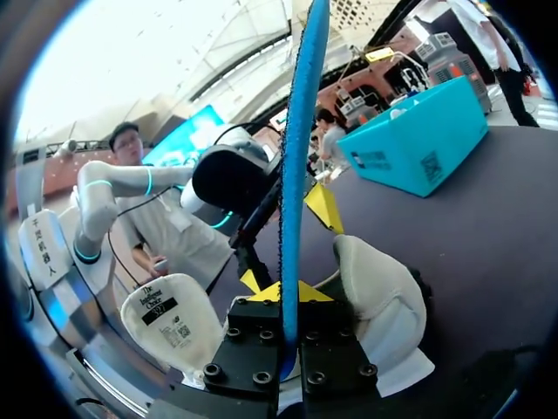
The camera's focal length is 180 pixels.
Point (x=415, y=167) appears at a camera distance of 24 cm.
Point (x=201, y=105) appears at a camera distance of 461 cm.
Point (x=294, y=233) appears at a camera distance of 7 cm.
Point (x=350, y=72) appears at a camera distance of 497 cm.
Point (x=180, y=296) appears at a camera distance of 11 cm.
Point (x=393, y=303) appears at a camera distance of 7 cm.
